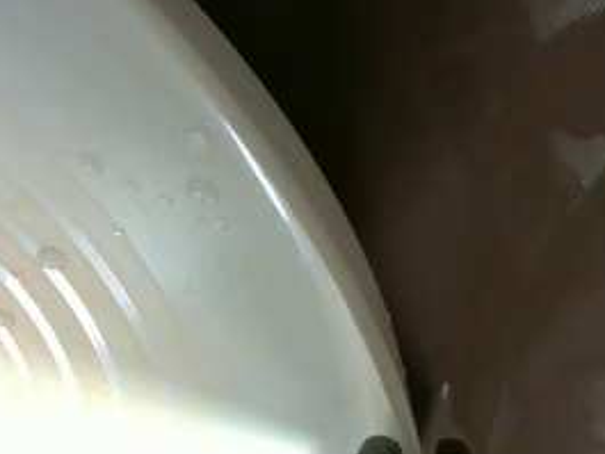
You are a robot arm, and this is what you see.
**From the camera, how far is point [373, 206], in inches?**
It's about 3.4 inches away.

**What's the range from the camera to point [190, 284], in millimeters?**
Roughly 91 millimeters.

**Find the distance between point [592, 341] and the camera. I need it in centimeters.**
Looks like 8.8 centimeters.

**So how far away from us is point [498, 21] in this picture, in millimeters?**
Close to 70 millimeters.

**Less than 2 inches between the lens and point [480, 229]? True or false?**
false

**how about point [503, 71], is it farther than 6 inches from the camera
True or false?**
false

